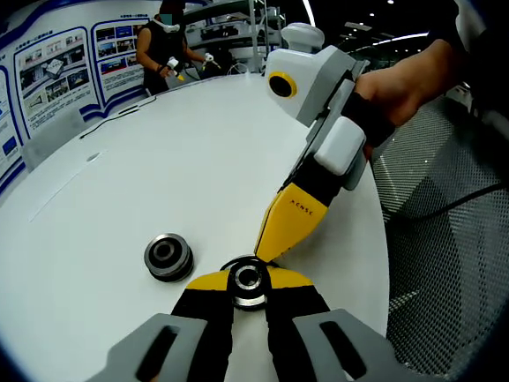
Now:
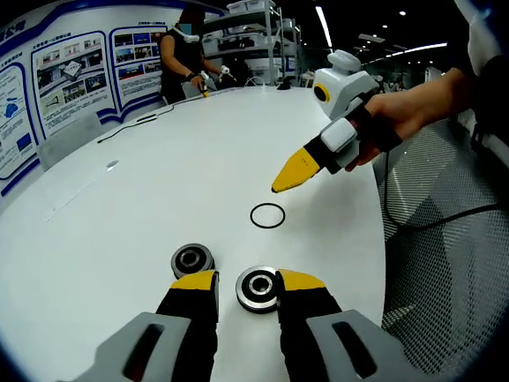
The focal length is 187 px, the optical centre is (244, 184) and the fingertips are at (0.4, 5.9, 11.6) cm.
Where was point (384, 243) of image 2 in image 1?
[384, 232]
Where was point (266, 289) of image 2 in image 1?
[254, 286]
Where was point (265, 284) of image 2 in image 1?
[253, 281]
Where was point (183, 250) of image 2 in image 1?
[157, 242]
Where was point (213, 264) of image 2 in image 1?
[190, 257]
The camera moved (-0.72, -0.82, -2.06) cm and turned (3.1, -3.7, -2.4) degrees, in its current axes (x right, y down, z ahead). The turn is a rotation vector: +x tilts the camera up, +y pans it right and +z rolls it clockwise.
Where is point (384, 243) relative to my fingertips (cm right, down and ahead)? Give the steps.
Match in image 1: (384, 232)
Lens distortion: too large to triangulate
Estimated depth: about 16.7 cm
Right of the camera: about 16.4 cm
Down from the camera: about 7.0 cm
From the fingertips = (right, down, depth) - fingertips = (16.4, 7.0, 16.7) - (0.4, 5.9, 11.6) = (16.0, 1.1, 5.1) cm
Is that point where the fingertips would close? no
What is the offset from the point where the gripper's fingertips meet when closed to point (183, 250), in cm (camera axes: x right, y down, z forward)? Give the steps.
Match in image 1: (157, 242)
Lens distortion: too large to triangulate
Estimated depth: about 17.1 cm
Right of the camera: about -6.1 cm
Down from the camera: about 6.6 cm
From the fingertips = (right, down, depth) - fingertips = (-6.1, 6.6, 17.1) - (0.4, 5.9, 11.6) = (-6.5, 0.7, 5.5) cm
Is that point where the fingertips would close? no
